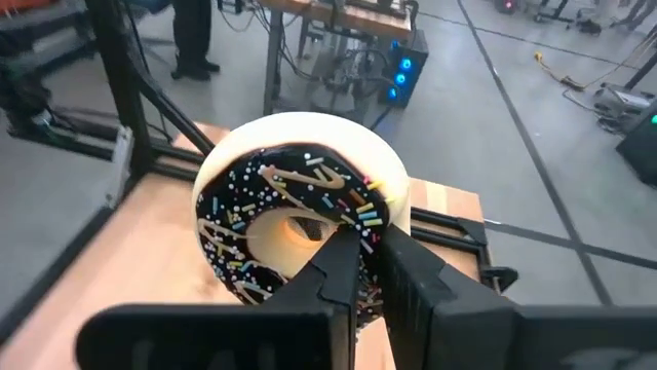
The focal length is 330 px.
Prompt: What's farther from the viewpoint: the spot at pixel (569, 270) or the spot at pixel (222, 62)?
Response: the spot at pixel (222, 62)

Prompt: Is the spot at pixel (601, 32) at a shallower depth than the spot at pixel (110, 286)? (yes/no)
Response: no

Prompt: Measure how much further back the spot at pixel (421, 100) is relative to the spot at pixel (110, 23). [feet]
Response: 7.9 feet

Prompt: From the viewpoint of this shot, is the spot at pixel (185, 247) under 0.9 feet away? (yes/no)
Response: no

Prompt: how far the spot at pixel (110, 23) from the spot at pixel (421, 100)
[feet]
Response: 8.9 feet

